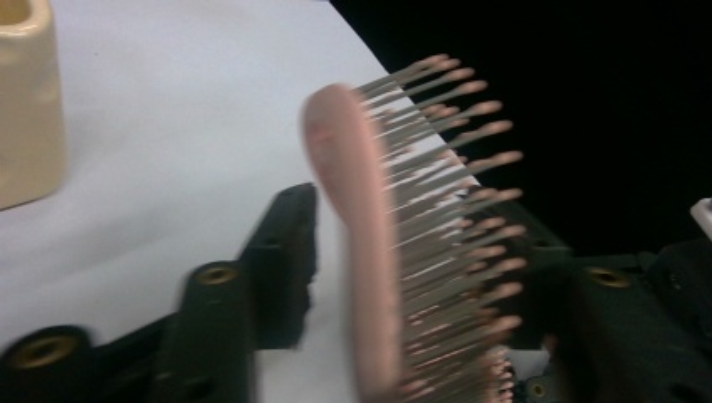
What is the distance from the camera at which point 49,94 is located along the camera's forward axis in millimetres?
147

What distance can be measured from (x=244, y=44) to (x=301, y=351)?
28.2cm

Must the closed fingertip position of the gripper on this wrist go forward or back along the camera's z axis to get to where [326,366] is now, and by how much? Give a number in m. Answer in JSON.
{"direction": "forward", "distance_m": 0.116}

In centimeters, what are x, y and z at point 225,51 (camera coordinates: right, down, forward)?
(-11.8, -13.7, 32.9)

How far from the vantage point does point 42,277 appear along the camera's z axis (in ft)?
0.586

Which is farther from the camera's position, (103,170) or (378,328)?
(103,170)

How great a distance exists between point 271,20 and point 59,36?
196mm

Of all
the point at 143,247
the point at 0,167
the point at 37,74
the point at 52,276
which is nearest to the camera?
the point at 37,74

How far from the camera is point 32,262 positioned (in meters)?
0.179

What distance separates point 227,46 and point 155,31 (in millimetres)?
59

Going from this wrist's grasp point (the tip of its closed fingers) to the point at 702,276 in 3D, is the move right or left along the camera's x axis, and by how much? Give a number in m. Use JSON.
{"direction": "right", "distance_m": 0.121}

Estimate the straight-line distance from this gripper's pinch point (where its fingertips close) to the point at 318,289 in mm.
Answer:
155

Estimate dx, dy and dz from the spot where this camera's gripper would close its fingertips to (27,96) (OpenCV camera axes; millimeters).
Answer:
(-135, -48, 24)

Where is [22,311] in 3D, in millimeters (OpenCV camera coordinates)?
(-155, 51, 169)

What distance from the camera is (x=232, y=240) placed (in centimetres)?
24.0

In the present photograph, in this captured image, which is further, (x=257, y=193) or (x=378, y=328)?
(x=257, y=193)

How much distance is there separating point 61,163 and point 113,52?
12.7 centimetres

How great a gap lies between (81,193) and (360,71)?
31.2 cm

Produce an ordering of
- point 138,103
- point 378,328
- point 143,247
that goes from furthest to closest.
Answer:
point 138,103, point 143,247, point 378,328

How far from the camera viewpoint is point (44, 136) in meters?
0.158

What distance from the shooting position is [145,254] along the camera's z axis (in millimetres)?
208

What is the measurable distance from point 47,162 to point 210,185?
93mm

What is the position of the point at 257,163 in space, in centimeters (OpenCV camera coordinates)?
(-7.6, -3.0, 28.3)

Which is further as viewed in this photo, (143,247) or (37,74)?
(143,247)

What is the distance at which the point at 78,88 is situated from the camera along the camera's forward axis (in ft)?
0.782

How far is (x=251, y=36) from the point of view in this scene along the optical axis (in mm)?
359

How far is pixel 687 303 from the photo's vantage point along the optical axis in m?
0.140
